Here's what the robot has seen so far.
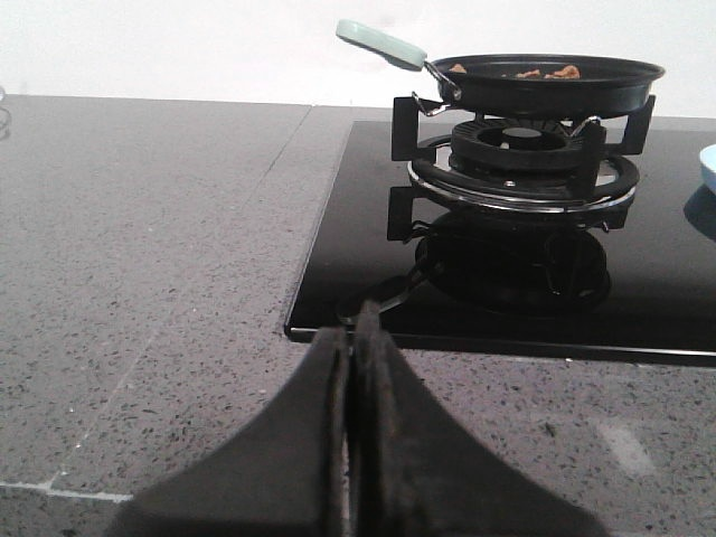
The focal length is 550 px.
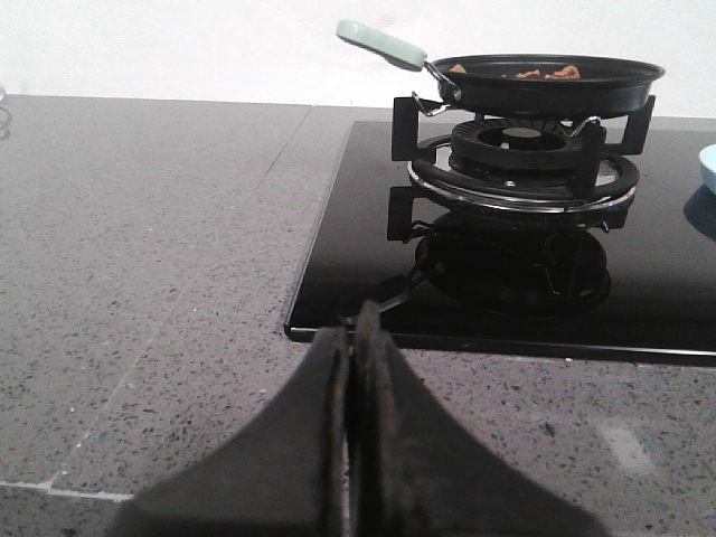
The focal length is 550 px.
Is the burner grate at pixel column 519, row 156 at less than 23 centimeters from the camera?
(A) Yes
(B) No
(B)
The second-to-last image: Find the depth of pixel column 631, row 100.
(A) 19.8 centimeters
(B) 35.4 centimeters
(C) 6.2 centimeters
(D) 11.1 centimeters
(B)
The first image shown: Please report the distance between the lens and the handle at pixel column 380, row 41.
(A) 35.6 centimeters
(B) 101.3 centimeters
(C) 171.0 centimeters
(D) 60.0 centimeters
(A)
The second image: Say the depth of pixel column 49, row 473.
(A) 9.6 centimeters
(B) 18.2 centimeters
(B)
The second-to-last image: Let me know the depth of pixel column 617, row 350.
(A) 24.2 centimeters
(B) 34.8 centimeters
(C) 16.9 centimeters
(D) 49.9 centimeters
(A)
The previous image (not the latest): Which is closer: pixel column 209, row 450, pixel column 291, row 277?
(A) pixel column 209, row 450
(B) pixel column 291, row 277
(A)
